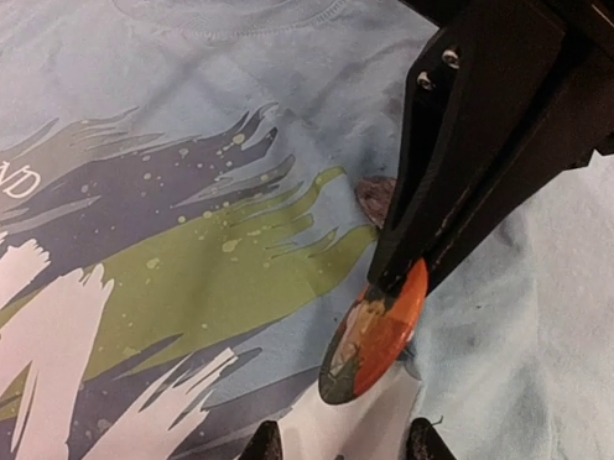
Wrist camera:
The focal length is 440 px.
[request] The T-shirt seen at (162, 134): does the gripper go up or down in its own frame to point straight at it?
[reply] Up.
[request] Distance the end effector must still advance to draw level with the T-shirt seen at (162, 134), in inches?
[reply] 4.1 inches.
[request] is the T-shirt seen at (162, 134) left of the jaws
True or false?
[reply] True
